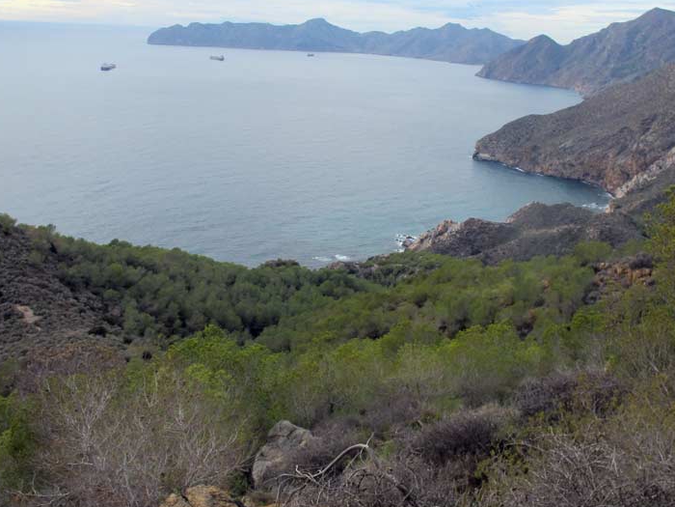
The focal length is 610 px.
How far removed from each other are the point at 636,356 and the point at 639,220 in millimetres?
42750

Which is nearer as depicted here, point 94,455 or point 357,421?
point 94,455

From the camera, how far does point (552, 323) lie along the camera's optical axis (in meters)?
20.4

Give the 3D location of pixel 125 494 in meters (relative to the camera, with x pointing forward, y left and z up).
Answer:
(7.87, 2.66, -3.04)

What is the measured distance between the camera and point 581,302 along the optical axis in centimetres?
2444

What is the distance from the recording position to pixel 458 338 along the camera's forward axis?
18.2 meters

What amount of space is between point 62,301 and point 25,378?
1507 cm

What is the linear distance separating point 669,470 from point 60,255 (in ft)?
107

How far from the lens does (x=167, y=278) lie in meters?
34.2

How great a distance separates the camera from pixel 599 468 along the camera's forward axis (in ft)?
19.1

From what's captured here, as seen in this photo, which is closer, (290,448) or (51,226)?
(290,448)

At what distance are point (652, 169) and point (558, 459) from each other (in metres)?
79.4

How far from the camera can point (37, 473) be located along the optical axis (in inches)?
407

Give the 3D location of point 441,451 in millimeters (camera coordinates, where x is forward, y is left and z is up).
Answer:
(9067, -1544, -2930)

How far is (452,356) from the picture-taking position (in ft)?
49.6

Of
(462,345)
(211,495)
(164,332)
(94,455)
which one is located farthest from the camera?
(164,332)

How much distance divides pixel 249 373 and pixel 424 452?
695 centimetres

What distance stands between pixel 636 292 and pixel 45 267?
27175mm

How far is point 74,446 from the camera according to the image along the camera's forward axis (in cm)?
956

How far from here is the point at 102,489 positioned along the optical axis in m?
7.99

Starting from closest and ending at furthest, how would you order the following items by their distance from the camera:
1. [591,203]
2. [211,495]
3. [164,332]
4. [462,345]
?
[211,495], [462,345], [164,332], [591,203]

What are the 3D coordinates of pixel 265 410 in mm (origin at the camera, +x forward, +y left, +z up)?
(13706, 1587, -3492)
